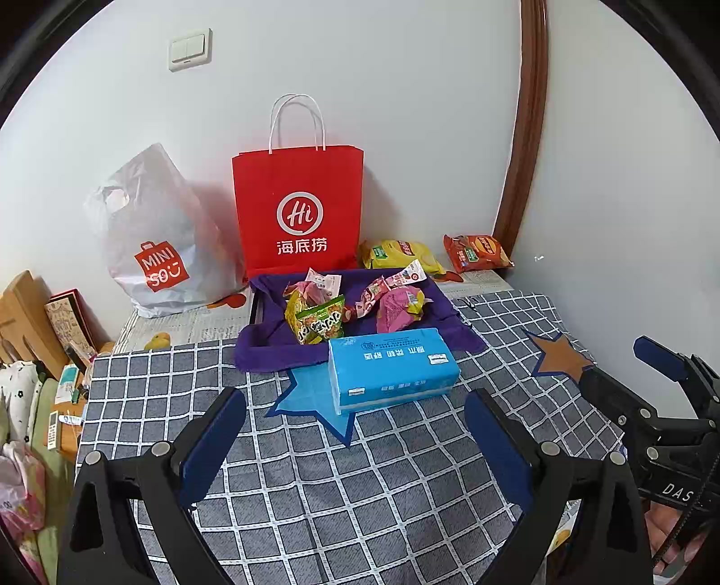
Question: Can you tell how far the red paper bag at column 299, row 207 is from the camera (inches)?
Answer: Roughly 18.3 in.

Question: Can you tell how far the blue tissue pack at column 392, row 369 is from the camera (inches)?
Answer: Roughly 12.7 in.

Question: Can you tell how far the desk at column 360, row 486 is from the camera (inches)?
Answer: Roughly 10.0 in.

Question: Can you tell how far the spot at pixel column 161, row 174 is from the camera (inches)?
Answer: Roughly 12.3 in.

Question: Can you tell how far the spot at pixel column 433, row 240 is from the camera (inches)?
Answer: Roughly 28.1 in.

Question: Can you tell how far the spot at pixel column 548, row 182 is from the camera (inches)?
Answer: Roughly 20.9 in.

